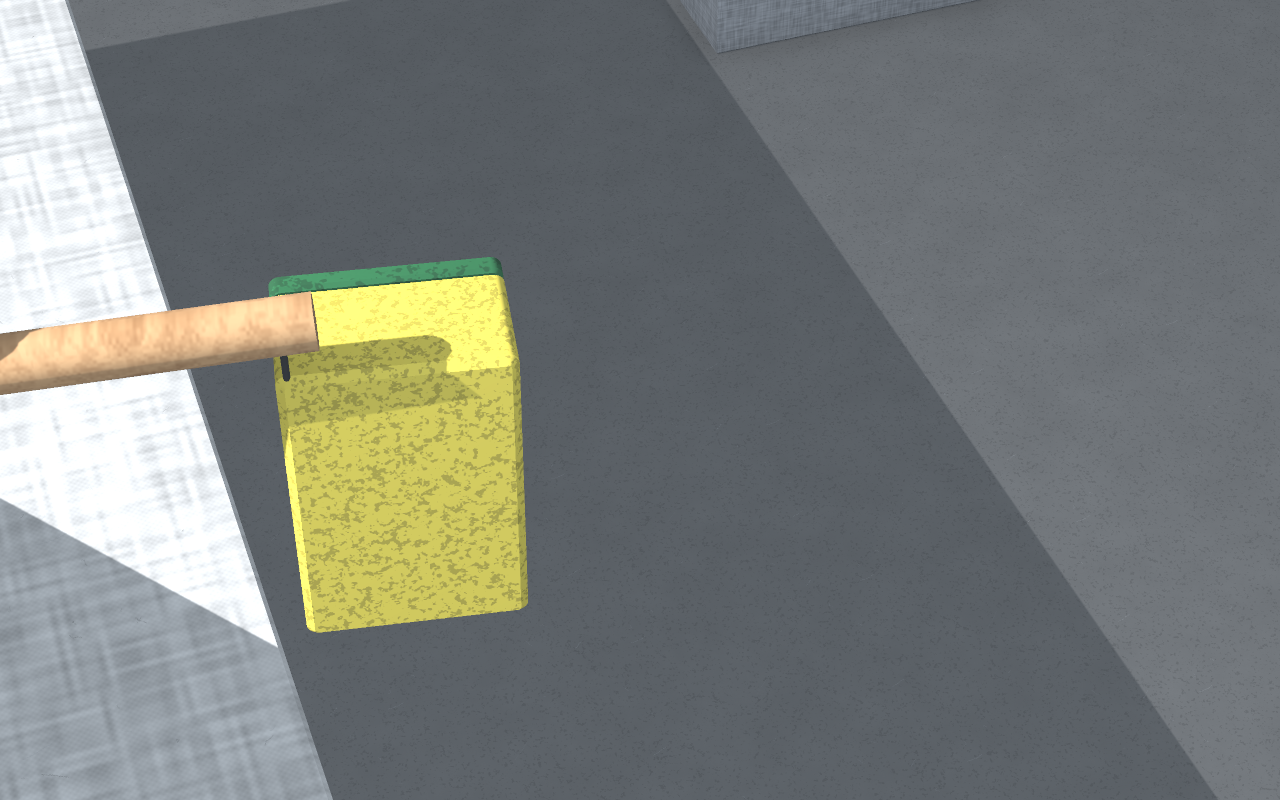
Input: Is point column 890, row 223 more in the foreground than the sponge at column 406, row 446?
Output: No.
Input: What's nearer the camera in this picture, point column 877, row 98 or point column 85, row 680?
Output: Point column 85, row 680.
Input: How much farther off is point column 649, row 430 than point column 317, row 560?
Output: About 5.2 feet.
